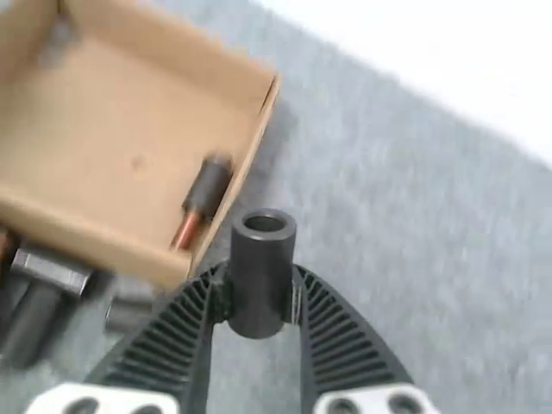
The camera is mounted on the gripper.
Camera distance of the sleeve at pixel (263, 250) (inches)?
It's about 4.2 in away.

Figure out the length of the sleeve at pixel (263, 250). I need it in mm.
I'd say 41 mm.

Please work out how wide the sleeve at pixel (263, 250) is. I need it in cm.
Maybe 1.9 cm.

